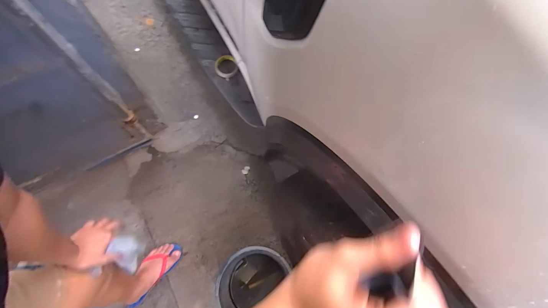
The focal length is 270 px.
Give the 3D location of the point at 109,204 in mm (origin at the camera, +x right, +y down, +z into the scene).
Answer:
(-719, 222, 1171)

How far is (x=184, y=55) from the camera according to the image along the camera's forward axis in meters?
1.487

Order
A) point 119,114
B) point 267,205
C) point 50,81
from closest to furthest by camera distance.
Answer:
point 50,81
point 119,114
point 267,205

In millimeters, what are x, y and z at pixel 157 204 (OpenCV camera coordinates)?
(-529, 230, 1216)

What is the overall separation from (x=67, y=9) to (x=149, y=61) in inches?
31.57

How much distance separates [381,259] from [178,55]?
61.26 inches

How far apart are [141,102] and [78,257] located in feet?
2.356

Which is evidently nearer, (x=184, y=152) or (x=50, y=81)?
(x=50, y=81)

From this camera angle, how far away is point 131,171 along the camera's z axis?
1311 millimetres

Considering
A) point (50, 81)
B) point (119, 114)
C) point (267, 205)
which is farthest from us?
point (267, 205)

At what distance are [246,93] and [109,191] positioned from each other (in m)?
0.771

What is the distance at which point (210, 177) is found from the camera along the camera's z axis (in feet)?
4.217

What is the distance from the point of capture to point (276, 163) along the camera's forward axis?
1306 mm

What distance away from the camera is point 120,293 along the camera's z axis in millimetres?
843

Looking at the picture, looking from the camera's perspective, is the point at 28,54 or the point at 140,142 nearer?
the point at 28,54

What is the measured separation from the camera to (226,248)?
116.2 centimetres

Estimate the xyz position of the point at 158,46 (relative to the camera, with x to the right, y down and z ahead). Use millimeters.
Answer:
(-645, -600, 1501)

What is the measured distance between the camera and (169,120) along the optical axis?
1.375 metres

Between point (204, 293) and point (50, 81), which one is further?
point (204, 293)

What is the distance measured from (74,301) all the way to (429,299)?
705mm

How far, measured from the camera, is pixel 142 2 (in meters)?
1.581

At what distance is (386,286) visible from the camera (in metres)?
0.208

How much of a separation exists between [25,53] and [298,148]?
1.012 meters
